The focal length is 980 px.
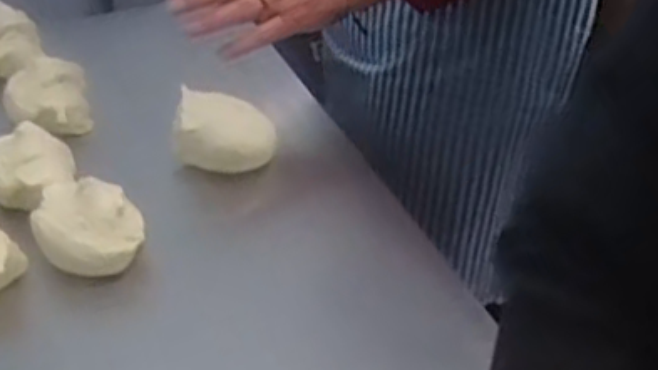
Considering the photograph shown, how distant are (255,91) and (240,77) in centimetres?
1.8

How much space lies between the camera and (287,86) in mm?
788

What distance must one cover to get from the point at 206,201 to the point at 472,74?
1.036ft

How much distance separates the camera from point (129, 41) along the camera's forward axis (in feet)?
3.30

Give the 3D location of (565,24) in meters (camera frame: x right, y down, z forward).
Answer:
(0.225, -0.155, 0.970)

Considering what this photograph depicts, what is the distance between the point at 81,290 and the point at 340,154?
0.904 feet

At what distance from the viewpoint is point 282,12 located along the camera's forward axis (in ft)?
2.59

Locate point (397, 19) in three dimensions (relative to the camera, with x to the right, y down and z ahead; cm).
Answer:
(6.3, -15.5, 92.2)

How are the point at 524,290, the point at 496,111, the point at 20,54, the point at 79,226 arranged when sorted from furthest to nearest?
1. the point at 496,111
2. the point at 20,54
3. the point at 79,226
4. the point at 524,290

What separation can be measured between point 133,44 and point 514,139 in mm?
405

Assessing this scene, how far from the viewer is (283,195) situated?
857 millimetres

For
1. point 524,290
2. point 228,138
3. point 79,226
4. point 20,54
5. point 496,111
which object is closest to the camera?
point 524,290

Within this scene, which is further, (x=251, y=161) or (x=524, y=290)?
(x=251, y=161)

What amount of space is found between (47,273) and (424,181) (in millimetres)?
492

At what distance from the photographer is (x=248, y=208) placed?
846 millimetres

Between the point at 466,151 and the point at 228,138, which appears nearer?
the point at 228,138

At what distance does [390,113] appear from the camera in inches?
39.84

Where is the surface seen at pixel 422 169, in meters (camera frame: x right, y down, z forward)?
(0.097, -0.017, 1.056)

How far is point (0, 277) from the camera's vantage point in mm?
642

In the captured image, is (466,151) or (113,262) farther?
(466,151)

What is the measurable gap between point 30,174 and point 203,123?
0.14m

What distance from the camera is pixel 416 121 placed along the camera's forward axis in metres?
1.02

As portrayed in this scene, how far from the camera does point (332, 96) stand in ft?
3.23
